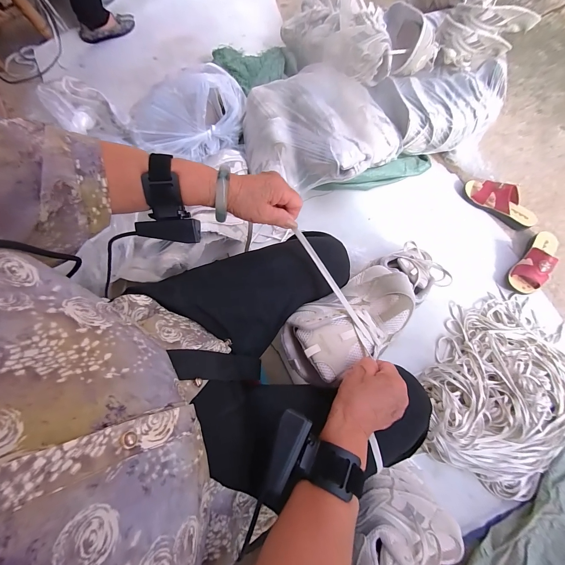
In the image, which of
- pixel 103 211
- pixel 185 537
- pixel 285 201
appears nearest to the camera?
pixel 185 537

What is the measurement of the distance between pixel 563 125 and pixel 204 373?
153.7 cm

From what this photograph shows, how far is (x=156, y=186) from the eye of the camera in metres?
0.287

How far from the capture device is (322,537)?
0.220 metres

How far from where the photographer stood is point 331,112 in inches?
30.58

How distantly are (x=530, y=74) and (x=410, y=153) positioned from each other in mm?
724

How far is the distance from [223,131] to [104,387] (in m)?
0.831

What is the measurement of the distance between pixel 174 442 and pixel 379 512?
0.386 meters

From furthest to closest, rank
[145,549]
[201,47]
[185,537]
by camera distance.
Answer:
[201,47] → [185,537] → [145,549]

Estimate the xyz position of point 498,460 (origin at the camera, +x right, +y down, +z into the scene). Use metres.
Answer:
(0.507, 0.418, 0.641)

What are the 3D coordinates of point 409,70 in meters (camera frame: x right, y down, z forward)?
(0.397, -0.660, 0.851)

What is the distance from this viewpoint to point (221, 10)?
1.266 metres

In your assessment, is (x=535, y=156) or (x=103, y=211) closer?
(x=103, y=211)

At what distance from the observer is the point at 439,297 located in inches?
32.11

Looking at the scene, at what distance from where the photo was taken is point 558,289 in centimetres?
83.4

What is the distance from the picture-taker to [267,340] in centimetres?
42.0

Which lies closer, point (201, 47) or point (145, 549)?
point (145, 549)

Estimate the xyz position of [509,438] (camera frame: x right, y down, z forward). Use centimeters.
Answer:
(53.5, 36.8, 64.3)

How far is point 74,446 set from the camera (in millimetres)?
150

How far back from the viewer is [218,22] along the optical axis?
1.273 m

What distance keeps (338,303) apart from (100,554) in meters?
0.340

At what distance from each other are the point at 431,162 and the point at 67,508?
1.147m

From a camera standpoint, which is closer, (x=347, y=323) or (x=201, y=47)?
(x=347, y=323)
